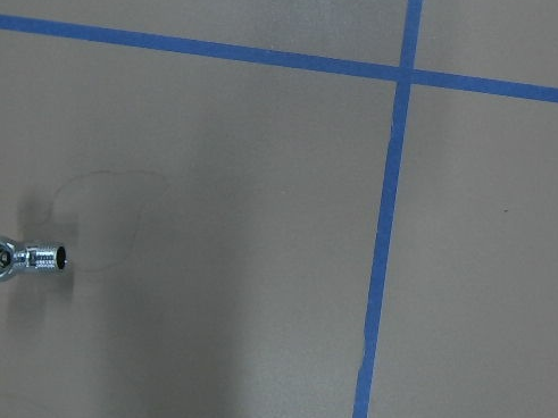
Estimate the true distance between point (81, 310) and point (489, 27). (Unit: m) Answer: The distance is about 0.343m.
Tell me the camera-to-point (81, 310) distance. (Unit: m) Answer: Estimated at 0.363m.
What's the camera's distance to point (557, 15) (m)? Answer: That's 0.362m.
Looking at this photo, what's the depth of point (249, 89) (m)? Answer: Point (249, 89) sits about 0.364m away.
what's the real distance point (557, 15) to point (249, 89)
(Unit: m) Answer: Just about 0.220m.
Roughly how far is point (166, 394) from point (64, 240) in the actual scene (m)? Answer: Roughly 0.128m.
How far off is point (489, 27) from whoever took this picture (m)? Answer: It's about 0.363m away.
